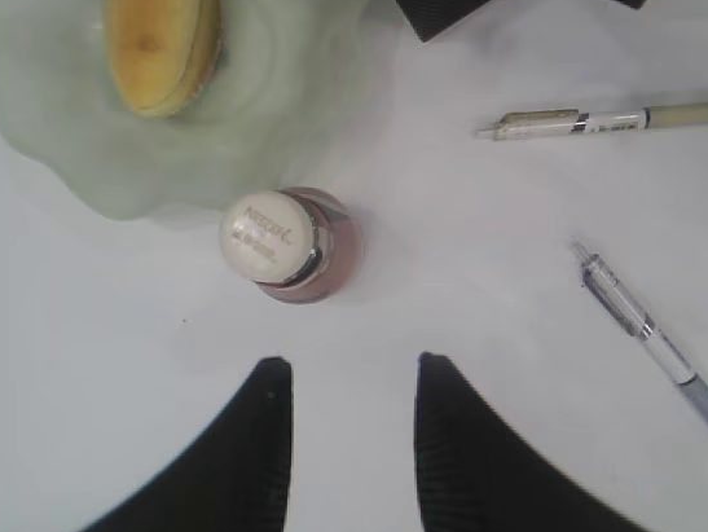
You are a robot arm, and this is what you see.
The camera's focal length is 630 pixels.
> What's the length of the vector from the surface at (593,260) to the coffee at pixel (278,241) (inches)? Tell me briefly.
Estimated: 8.6 inches.
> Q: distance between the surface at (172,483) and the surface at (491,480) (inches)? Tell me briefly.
Somewhere around 1.5 inches.
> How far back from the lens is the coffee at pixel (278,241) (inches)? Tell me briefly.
8.5 inches, roughly.
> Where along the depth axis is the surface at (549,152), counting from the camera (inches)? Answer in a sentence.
It's roughly 14.7 inches from the lens.
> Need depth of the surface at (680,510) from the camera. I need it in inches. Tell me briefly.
14.5 inches from the camera.
